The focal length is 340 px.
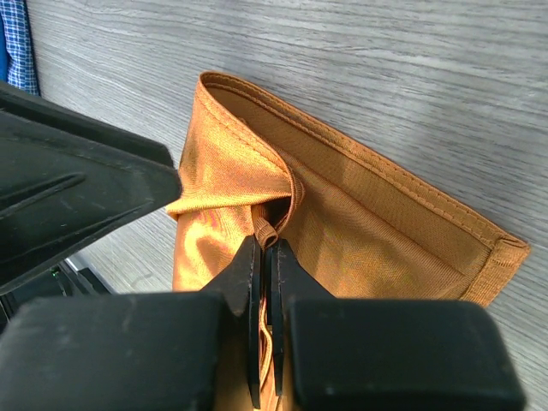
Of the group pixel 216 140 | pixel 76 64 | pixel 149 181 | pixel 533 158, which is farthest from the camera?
pixel 76 64

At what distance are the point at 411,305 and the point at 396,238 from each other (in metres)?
0.104

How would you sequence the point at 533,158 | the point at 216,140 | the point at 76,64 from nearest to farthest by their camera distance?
1. the point at 533,158
2. the point at 216,140
3. the point at 76,64

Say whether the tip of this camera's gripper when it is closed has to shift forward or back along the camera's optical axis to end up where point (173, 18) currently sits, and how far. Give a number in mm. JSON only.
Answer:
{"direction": "forward", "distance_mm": 40}

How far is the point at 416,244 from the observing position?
13.0cm

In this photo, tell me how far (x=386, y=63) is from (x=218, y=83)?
0.266 feet

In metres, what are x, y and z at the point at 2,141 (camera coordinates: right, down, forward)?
(-0.084, -0.020, 0.102)

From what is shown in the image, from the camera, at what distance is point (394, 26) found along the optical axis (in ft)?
0.384

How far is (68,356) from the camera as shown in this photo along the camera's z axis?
0.031m

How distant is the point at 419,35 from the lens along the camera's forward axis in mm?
113

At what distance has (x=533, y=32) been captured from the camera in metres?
0.095

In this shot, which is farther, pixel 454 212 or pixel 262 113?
pixel 262 113

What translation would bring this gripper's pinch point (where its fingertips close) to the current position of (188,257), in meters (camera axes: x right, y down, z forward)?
(-0.045, 0.011, 0.037)

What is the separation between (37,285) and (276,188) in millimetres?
430

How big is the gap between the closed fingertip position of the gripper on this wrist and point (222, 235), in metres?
0.028

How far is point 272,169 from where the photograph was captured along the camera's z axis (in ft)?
0.452

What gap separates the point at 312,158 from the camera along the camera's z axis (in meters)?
0.151

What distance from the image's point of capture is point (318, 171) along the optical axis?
0.150 metres

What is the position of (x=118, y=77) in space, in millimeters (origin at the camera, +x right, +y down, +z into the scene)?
(-115, -94, 244)

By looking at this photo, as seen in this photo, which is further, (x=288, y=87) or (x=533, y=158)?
(x=288, y=87)

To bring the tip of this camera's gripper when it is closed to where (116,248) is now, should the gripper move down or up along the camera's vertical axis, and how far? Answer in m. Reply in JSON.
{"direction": "down", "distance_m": 0.025}

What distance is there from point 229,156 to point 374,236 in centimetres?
7.0

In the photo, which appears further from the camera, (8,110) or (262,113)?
(262,113)

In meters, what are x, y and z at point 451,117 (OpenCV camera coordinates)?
(0.060, -0.030, 0.113)

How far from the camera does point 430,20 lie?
110 millimetres

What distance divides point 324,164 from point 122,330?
4.91 inches
